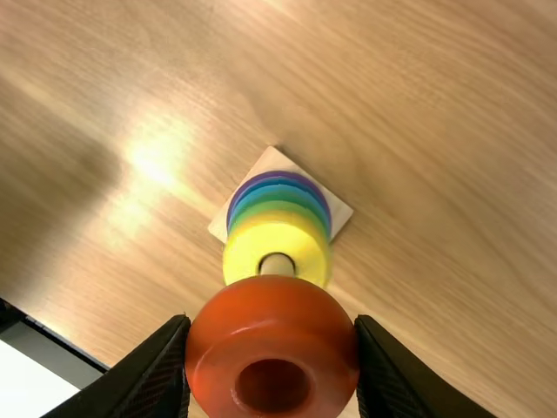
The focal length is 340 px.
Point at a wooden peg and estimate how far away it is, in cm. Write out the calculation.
Location: (276, 266)
Opposite edges: (260, 263), (295, 265)
Span in pixels = √((295 - 260)² + (265 - 263)²) = 35 px
Actual span ≈ 1.5 cm
Distance = focal length · actual span / span in pixels = 340 · 1.5 / 35 = 14.6 cm
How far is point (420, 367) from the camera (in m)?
0.063
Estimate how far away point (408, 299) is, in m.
0.295
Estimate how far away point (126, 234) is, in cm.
29.2
